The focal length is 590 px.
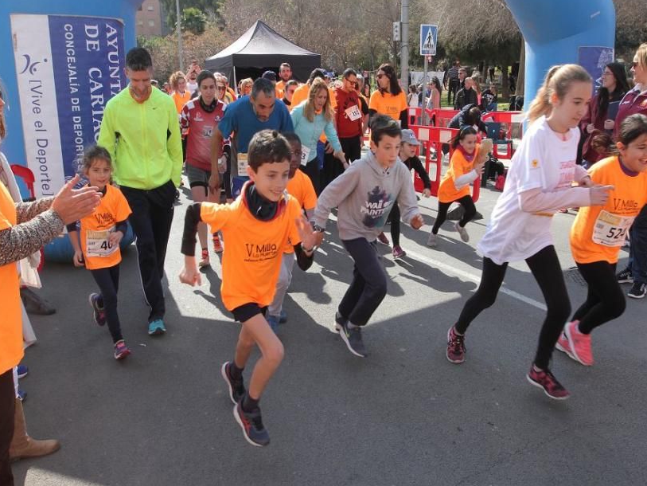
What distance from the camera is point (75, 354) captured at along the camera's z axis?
434 cm

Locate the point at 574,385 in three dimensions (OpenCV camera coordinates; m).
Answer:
(1.63, 0.92, 3.78)

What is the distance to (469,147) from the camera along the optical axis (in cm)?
659

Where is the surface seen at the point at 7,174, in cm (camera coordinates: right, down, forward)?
(-206, -45, 389)

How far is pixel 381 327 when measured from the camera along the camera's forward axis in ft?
15.4

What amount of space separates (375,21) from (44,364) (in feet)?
119

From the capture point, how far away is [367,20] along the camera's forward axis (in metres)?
37.7

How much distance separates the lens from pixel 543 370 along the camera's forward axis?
3.61 meters

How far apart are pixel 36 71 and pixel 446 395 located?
15.7 feet

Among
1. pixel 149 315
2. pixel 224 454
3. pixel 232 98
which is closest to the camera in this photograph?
pixel 224 454

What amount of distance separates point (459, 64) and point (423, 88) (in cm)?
2277

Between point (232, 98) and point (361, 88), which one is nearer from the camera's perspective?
point (232, 98)

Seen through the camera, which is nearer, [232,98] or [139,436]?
[139,436]

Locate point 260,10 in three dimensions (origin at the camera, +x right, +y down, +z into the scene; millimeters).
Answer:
(-4297, -15880, 40433)

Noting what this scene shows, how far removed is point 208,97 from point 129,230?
1684 mm

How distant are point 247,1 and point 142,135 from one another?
4046 centimetres

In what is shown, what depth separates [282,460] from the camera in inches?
122

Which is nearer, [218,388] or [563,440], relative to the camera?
[563,440]

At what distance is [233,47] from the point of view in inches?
774

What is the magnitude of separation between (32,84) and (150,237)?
226 centimetres

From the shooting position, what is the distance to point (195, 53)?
137ft

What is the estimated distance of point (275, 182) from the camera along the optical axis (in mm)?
3050

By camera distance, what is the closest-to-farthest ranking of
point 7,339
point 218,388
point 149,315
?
point 7,339 < point 218,388 < point 149,315
